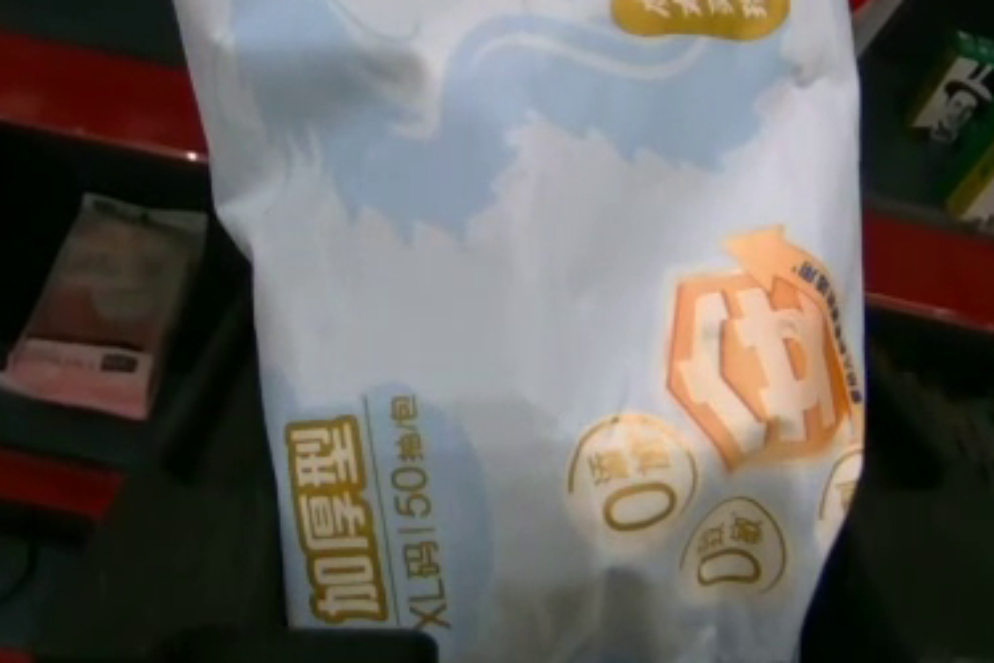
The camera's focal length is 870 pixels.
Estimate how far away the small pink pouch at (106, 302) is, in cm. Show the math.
Real size: about 12.1 cm
Opposite edges: (45, 282), (176, 325)
Size in the image = sqrt((176 - 45)^2 + (325 - 282)^2) = 138 px
Depth = focal length * real size / size in the image = 870 * 12.1 / 138 = 76.3 cm
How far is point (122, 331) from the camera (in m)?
0.750
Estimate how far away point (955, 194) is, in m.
0.382
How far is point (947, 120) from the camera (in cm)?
41.8
